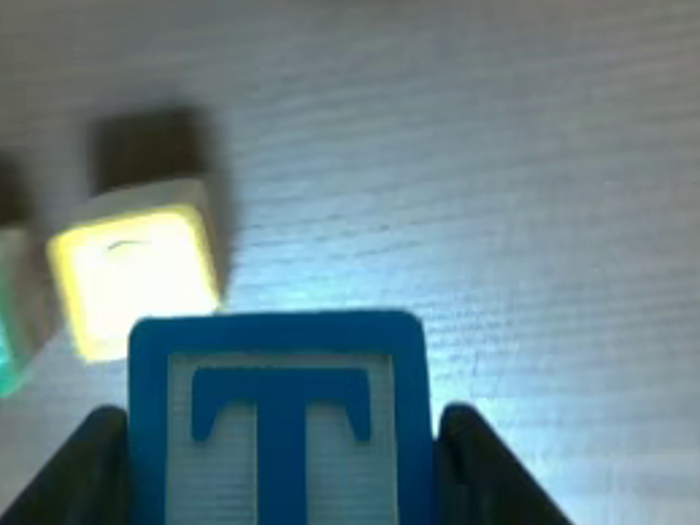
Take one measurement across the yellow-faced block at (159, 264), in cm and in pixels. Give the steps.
Actual size ≈ 3.4 cm
Edges: (61, 289), (215, 250)
Size in pixels = sqrt((215 - 61)^2 + (289 - 250)^2) = 159 px
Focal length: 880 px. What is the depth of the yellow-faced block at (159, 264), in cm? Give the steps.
Depth = focal length * actual size / size in pixels = 880 * 3.4 / 159 = 18.8 cm
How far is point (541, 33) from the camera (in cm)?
19.7
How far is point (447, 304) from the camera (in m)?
0.213
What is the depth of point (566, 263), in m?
0.209
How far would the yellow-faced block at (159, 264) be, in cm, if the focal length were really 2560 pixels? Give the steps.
Depth = focal length * actual size / size in pixels = 2560 * 3.4 / 159 = 54.7 cm
